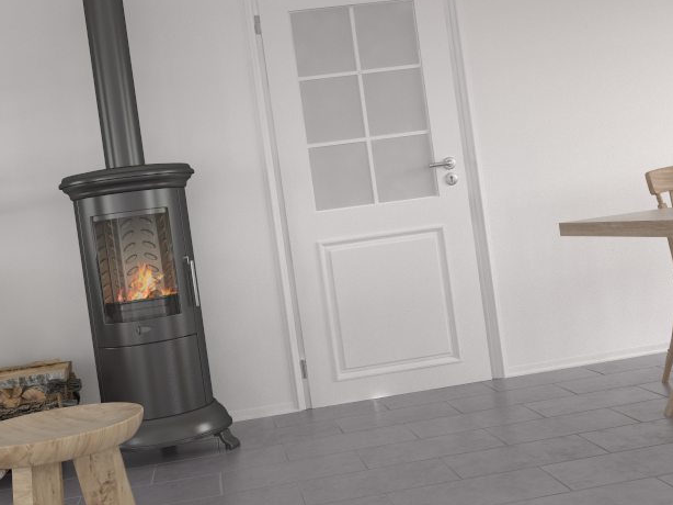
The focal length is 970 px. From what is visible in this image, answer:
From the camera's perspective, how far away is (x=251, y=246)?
451 centimetres

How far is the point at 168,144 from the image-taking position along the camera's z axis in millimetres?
4446

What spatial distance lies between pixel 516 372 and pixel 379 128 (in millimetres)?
1342

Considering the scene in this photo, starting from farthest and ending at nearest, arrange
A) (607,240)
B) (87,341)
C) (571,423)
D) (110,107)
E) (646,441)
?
(607,240), (87,341), (110,107), (571,423), (646,441)

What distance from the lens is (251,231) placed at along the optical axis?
4.50 metres

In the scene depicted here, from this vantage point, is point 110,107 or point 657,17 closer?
point 110,107

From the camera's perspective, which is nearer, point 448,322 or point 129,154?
point 129,154

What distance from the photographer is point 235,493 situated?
3291 mm

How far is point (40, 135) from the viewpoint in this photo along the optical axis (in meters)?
4.37

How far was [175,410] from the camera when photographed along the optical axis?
3.90m

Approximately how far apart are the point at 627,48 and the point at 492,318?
58.2 inches

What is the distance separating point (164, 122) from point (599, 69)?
2.11 m

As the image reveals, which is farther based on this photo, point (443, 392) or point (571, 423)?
point (443, 392)

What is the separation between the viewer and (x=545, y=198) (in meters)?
4.70

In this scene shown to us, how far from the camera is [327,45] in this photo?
4.56m

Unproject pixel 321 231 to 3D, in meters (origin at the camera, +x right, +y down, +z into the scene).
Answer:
(-0.07, -0.10, 4.56)

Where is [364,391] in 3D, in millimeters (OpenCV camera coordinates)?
(132, 654, 4600)

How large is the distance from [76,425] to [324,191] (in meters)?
2.37

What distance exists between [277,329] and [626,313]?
171 centimetres

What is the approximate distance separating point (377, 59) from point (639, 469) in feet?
7.82

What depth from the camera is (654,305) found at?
15.7 feet

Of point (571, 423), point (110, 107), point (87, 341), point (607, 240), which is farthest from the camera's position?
point (607, 240)

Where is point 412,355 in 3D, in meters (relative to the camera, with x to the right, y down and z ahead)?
(0.36, 0.49, 4.62)
